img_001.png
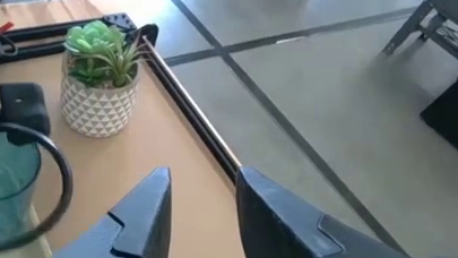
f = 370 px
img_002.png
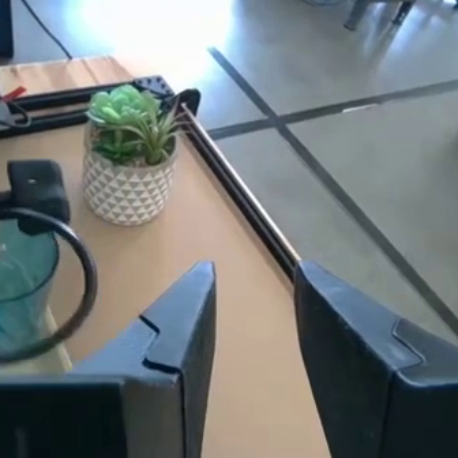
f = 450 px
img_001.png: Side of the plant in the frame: left.
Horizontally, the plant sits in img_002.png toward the left.
